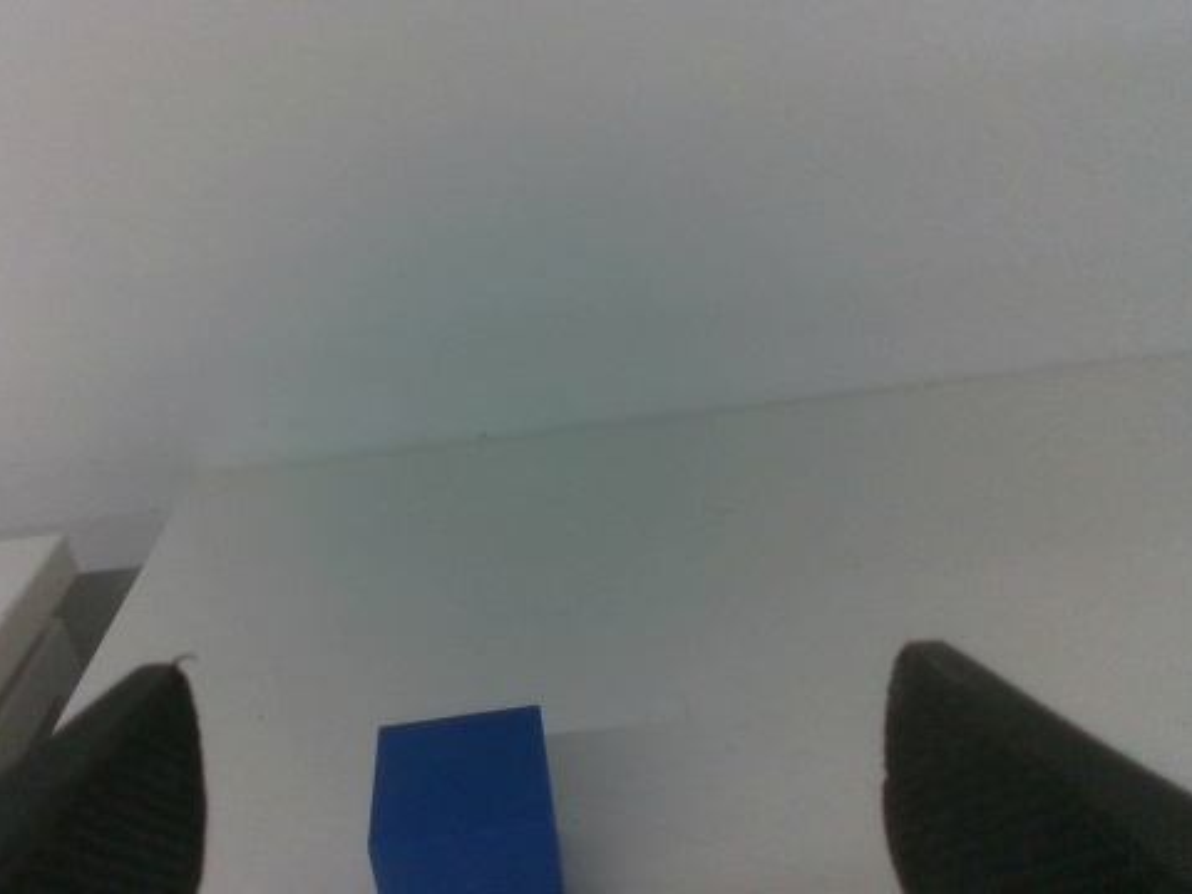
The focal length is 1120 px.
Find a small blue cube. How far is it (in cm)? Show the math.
Pixel: (460, 818)
Edges: (370, 821), (550, 799)
Span in the image = sqrt((550 - 370)**2 + (821 - 799)**2) = 181 px
Real span ~ 5.0 cm
Depth = focal length * real span / span in the image = 1120 * 5.0 / 181 = 30.9 cm
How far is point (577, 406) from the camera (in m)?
0.64
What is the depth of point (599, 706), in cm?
42.2
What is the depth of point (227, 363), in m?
0.63
